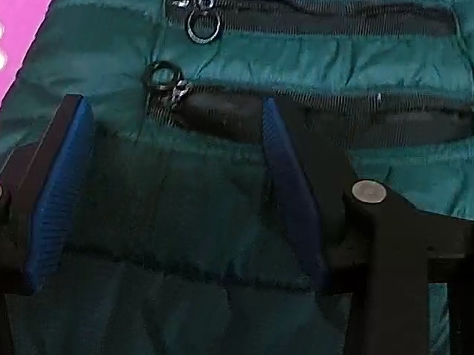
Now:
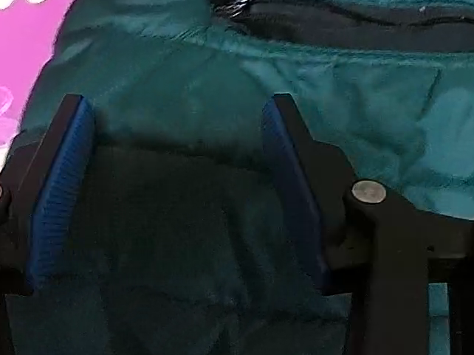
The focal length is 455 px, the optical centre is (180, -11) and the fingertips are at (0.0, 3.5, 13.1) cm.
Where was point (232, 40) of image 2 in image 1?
[168, 134]
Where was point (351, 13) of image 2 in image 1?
[298, 104]
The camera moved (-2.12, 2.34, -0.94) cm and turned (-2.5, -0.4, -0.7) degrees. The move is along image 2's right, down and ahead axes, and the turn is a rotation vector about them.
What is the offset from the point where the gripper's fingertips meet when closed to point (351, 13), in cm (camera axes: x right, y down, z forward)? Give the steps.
Match in image 1: (298, 104)
Lens distortion: small
Corrected for the turn = (298, 104) rotated by (2.5, 0.4, 0.7) degrees = (299, 85)
Shift in y = 85 − 13 = 72 px
Pixels from centre = 85 − (-11) = 96 px
Depth = (focal length × move down − pixels from centre × move ahead) ÷ shift = (455 × 2.34 − 96 × (-0.94)) ÷ 72 = (1064.7 − (-90.24)) ÷ 72 = 1154.94 ÷ 72 = 16.0 cm
Right of the camera ≈ 6.3 cm
Down from the camera ≈ 0.9 cm
From the fingertips = (right, down, depth) − fingertips = (6.3, 0.9, 16.0) − (0.0, 3.5, 13.1) = (6.3, -2.6, 2.9) cm
Would closing now pinch that exact spot? no
